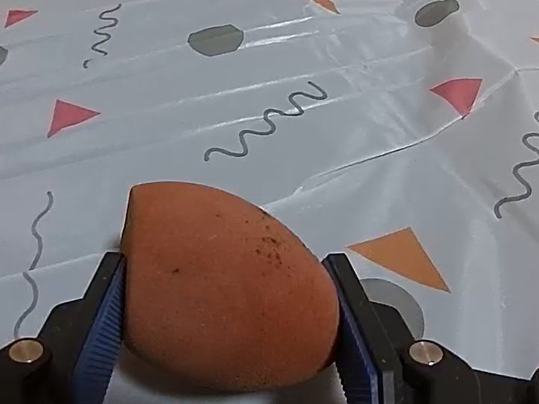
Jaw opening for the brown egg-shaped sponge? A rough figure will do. roughly 0.05 metres
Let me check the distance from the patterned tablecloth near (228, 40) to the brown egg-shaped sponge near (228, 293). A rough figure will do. roughly 0.18 metres
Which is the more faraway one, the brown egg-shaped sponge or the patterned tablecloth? the patterned tablecloth
